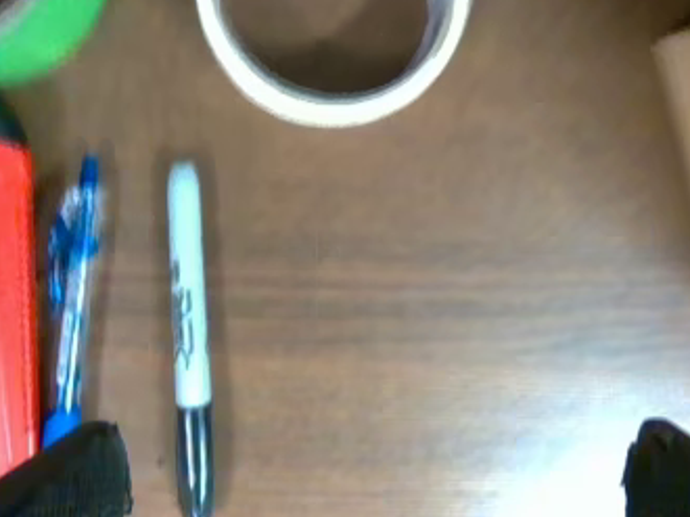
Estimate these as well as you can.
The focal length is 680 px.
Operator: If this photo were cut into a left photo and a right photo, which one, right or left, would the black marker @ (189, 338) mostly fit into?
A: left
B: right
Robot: A
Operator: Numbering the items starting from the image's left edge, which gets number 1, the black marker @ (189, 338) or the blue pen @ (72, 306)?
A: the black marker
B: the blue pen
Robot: B
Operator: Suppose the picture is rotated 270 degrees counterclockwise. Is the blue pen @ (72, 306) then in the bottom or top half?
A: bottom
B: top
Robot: B
